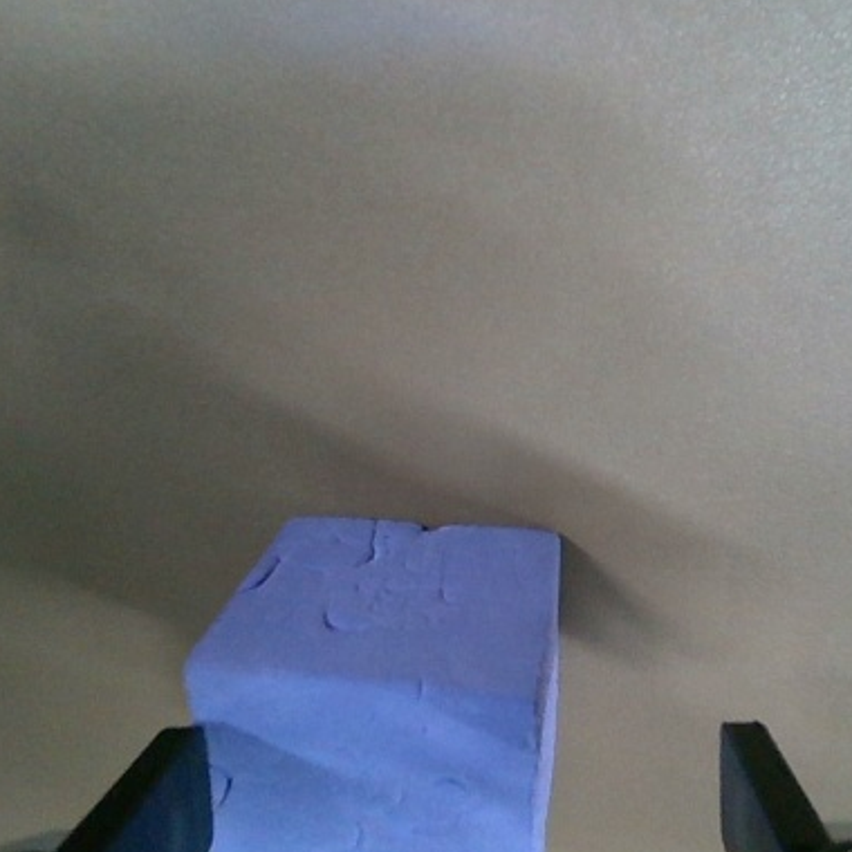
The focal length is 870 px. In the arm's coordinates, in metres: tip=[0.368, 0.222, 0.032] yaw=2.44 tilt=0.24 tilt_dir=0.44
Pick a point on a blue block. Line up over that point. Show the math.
Blue block: at (371, 682)
Going straight down, the gripper lands at: (466, 738)
Error right in the picture ≈ -0.011 m
Error up in the picture ≈ 0.027 m
Picture right, in the arm's axes = (cos(yaw), sin(yaw)) = (cos(2.44), sin(2.44)) = (-0.764, 0.645)
Picture up, in the arm's axes = (-sin(yaw), cos(yaw)) = (-0.645, -0.764)
Move = error right × picture right + error up × picture up = -0.011 × (-0.764, 0.645) + 0.027 × (-0.645, -0.764) = (-0.009, -0.028) m
New position = tip + move = (0.368, 0.222) + (-0.009, -0.028) = (0.359, 0.194) m
Distance to move = √((-0.009)² + (-0.028)²) = 0.029 m
Lined up before the move (within 0.02 m)? 0.029 ≥ 0.02, so no
